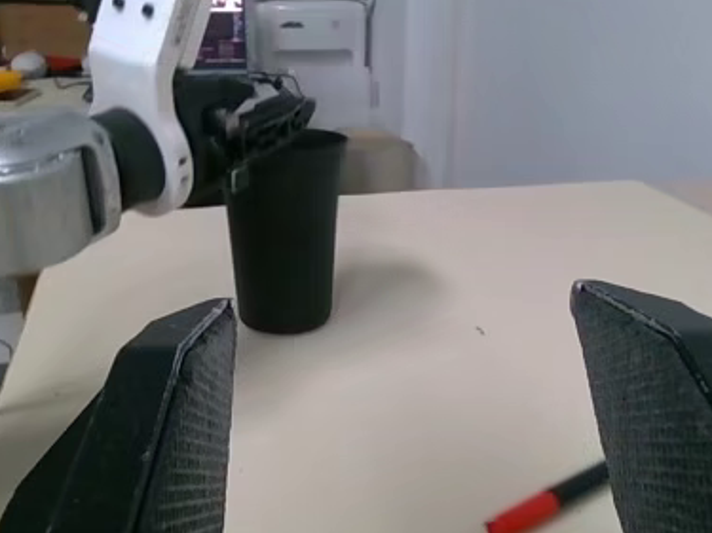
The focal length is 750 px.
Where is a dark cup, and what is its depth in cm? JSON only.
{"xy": [283, 217], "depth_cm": 42.1}
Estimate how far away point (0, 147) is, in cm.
29.7
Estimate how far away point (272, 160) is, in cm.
39.9
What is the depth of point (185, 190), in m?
0.364
